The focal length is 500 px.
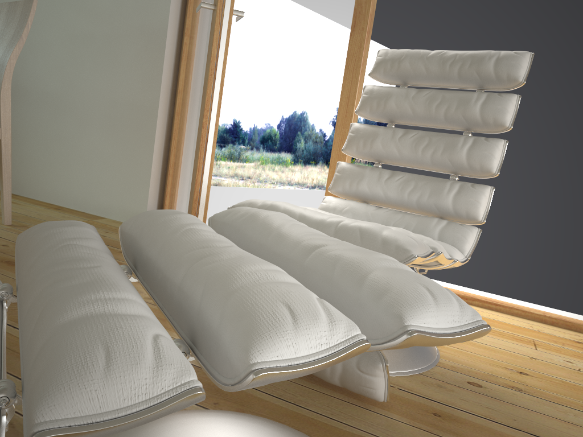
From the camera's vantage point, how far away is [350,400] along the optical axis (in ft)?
3.79

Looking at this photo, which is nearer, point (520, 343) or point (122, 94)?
point (520, 343)

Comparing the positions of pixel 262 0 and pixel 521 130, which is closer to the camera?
pixel 521 130

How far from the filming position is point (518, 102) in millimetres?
1614

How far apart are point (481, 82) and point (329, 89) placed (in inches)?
912

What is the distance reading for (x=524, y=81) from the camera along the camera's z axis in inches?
64.0

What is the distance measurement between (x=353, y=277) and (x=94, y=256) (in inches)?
12.3

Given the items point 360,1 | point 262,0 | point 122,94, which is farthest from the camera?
point 262,0

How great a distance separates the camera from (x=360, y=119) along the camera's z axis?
2316 mm

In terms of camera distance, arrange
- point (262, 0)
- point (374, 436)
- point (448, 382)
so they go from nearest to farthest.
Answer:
point (374, 436), point (448, 382), point (262, 0)

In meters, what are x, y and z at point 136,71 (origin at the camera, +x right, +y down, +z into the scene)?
(-0.82, -0.70, 2.67)

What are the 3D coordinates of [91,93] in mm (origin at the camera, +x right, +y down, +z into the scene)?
(-1114, -611, 2808)

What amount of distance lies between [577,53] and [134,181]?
2.13m

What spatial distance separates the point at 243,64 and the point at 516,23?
18.6 meters

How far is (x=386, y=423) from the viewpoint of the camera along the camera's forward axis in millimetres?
1077

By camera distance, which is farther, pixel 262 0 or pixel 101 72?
pixel 262 0

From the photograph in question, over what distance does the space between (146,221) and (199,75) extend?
4.72ft

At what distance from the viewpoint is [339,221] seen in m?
1.25

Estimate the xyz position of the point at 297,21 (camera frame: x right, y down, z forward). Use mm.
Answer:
(257, -7796, 21670)

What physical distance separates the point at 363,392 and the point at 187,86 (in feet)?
5.78

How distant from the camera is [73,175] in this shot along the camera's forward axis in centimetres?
289

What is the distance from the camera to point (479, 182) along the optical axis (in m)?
2.11

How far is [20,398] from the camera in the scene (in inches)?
18.2
